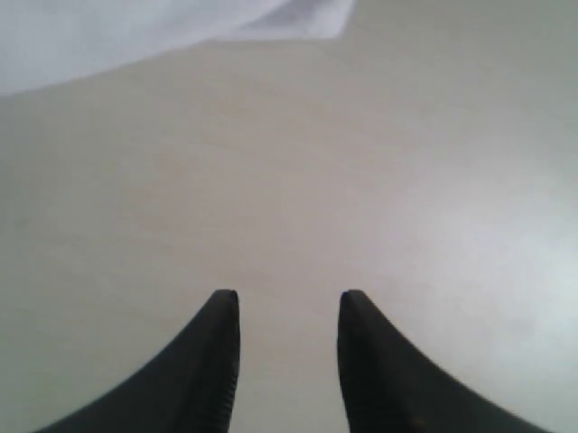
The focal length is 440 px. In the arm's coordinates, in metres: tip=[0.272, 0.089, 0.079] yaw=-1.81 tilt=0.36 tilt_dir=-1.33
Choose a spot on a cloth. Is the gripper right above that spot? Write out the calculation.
Cloth: at (55, 41)
Spot straight below the gripper: (223, 234)
Error right in the picture: about -0.064 m
Error up in the picture: about 0.080 m
Picture right, in the arm's axes = (cos(yaw), sin(yaw)) = (cos(-1.81), sin(-1.81)) = (-0.237, -0.972)
Picture up, in the arm's axes = (-sin(yaw), cos(yaw)) = (0.972, -0.237)
Move = error right * picture right + error up * picture up = -0.064 * (-0.237, -0.972) + 0.080 * (0.972, -0.237) = (0.093, 0.043) m
New position = tip + move = (0.272, 0.089) + (0.093, 0.043) = (0.365, 0.132) m
Distance to move = sqrt(0.093^2 + 0.043^2) = 0.102 m
Lined up (within 0.02 m)? 0.102 >= 0.02, so no
